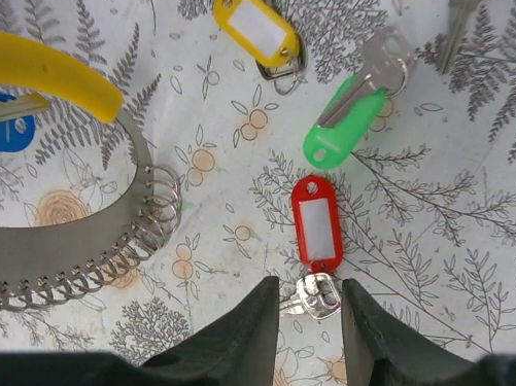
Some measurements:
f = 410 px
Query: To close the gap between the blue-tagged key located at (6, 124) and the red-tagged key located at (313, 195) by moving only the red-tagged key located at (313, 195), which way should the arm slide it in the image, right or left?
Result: left
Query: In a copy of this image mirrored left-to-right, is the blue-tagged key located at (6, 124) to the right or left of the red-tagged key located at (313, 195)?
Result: right
